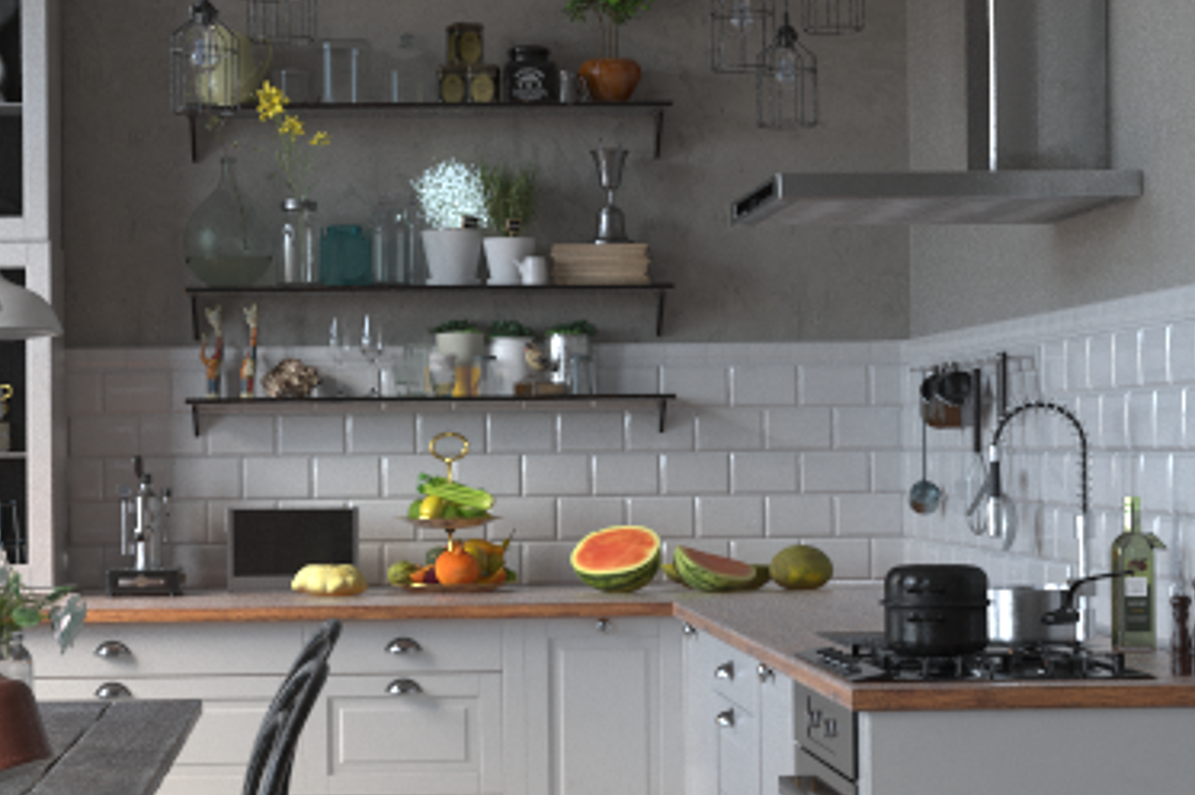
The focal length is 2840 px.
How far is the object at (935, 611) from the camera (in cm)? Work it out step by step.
Edges: (883, 610), (987, 610)
True size ≈ 17.2 cm
Size in the image = 987 - 883 = 104 px
Depth = focal length × true size / size in the image = 2840 × 17.2 / 104 = 469.7 cm
